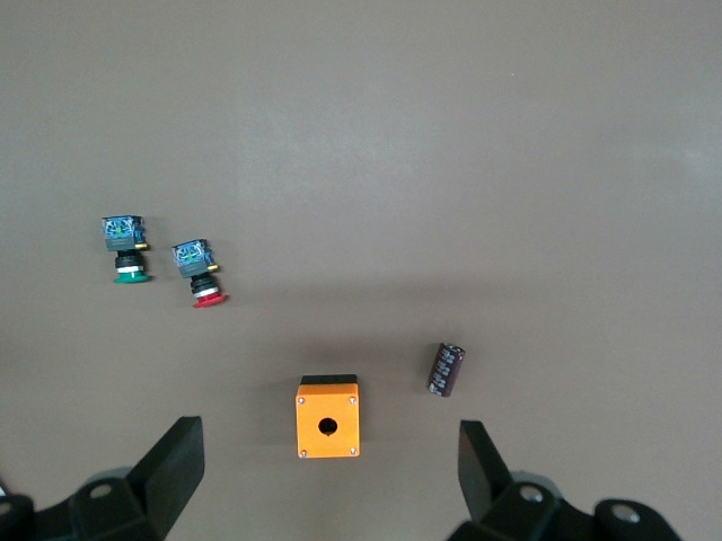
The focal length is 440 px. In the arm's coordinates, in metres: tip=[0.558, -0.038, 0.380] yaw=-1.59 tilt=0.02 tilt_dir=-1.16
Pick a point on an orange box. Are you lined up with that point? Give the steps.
Orange box: pixel (327, 399)
Going straight down, the gripper lands at: (345, 287)
Offset right in the image ≈ -0.022 m
Offset up in the image ≈ -0.122 m
Image right, in the arm's axes = (cos(yaw), sin(yaw)) = (cos(-1.59), sin(-1.59)) = (-0.019, -1.000)
Image up, in the arm's axes = (-sin(yaw), cos(yaw)) = (1.000, -0.019)
Move = offset right × image right + offset up × image up = -0.022 × (-0.019, -1.000) + (-0.122) × (1.000, -0.019) = (-0.122, 0.024) m
Target = tip + move = (0.558, -0.038) + (-0.122, 0.024) = (0.436, -0.014) m
Distance to move = √((-0.122)² + 0.024²) = 0.124 m
Lined up (within 0.02 m)? 0.124 ≥ 0.02, so no
